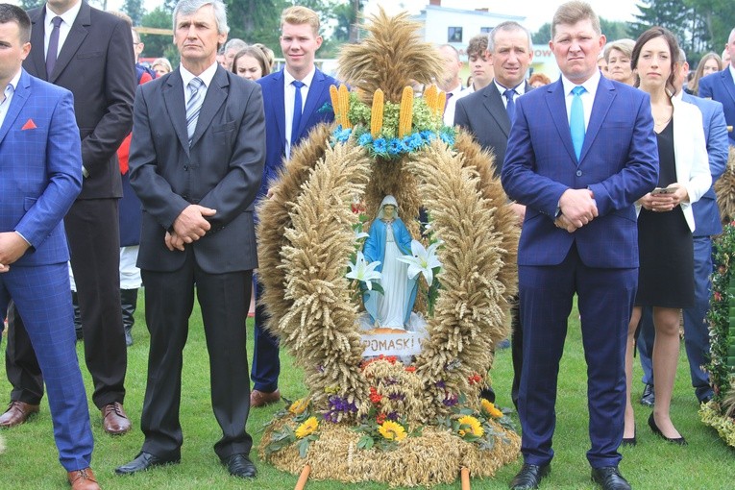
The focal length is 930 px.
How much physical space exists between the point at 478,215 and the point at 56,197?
232 centimetres

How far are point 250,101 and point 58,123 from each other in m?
1.07

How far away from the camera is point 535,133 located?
499 cm

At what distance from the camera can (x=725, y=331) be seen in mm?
5922

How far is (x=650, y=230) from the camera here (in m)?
5.73

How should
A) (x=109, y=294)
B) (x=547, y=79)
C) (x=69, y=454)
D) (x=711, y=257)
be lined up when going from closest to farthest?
(x=69, y=454), (x=109, y=294), (x=711, y=257), (x=547, y=79)

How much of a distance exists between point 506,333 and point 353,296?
953mm

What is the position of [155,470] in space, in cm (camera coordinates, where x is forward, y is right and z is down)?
(532, -122, 129)

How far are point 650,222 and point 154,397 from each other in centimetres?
318

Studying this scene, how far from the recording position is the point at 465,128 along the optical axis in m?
6.18

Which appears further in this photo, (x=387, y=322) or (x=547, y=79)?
(x=547, y=79)

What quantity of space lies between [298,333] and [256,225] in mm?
930

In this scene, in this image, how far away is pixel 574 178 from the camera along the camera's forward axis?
4883 mm

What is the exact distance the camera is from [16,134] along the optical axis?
188 inches

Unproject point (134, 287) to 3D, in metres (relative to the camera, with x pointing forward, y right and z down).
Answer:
(9.05, -2.28, 0.42)

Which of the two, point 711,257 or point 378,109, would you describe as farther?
point 711,257

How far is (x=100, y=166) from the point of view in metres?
6.09

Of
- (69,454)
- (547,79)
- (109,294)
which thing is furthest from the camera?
(547,79)

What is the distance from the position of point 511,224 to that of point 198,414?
2702 millimetres

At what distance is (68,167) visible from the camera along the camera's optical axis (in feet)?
15.9

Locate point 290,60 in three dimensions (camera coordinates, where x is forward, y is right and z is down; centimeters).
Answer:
(631, -52, -126)

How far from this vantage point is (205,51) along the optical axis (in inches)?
206

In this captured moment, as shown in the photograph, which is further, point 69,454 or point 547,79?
point 547,79
